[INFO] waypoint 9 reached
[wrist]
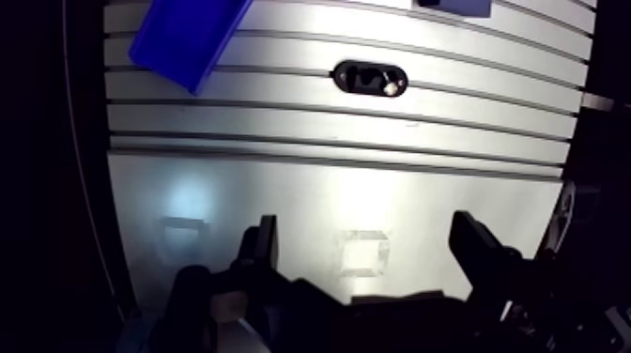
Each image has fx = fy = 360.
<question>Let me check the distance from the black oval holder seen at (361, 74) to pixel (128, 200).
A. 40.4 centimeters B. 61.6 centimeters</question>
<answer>A</answer>
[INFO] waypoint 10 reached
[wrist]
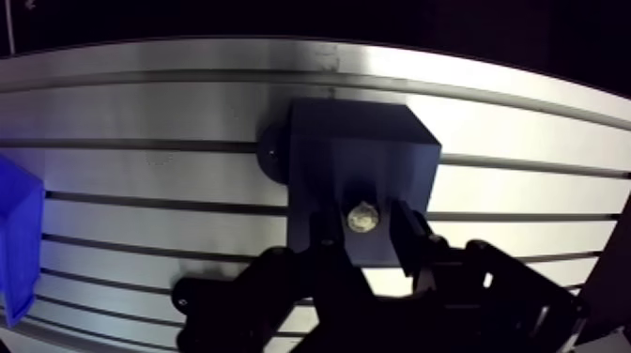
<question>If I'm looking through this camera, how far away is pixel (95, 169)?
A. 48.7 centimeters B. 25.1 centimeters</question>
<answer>B</answer>
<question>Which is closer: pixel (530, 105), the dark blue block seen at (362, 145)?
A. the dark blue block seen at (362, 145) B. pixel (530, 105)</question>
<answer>A</answer>
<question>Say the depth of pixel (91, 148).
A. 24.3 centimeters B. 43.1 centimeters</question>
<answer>A</answer>
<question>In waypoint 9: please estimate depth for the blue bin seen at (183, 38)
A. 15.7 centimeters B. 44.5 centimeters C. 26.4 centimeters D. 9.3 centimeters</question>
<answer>B</answer>
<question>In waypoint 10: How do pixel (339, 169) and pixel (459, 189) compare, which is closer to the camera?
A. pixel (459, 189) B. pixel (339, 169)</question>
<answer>B</answer>
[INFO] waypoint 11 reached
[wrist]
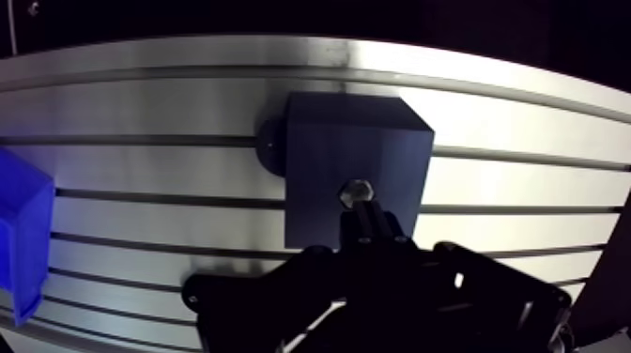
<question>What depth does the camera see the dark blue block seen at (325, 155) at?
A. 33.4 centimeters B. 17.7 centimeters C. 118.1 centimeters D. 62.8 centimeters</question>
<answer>B</answer>
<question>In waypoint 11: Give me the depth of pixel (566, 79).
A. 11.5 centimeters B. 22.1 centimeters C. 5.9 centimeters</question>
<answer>B</answer>
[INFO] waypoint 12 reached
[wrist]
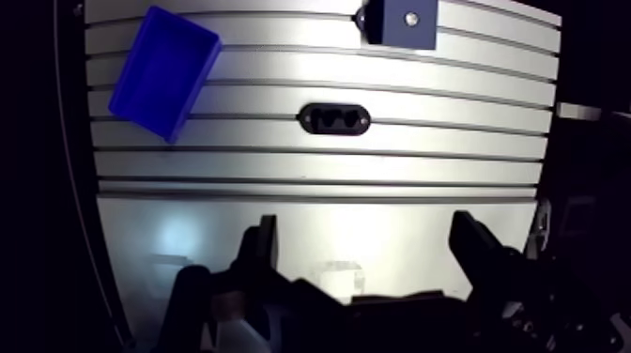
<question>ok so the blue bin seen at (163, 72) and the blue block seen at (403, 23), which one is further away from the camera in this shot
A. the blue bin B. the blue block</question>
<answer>A</answer>
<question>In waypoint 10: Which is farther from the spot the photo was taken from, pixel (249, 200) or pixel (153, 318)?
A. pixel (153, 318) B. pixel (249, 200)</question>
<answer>A</answer>
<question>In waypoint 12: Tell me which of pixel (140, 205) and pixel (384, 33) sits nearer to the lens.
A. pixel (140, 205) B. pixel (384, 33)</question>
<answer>B</answer>
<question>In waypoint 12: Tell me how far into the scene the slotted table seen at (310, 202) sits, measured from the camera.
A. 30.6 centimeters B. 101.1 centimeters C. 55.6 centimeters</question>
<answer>C</answer>
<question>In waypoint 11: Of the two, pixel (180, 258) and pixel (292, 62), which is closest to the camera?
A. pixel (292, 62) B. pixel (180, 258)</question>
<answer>A</answer>
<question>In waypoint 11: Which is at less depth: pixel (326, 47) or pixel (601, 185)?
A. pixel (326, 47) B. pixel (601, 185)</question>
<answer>A</answer>
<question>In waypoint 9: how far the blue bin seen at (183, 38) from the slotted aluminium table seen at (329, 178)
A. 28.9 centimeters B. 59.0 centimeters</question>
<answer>A</answer>
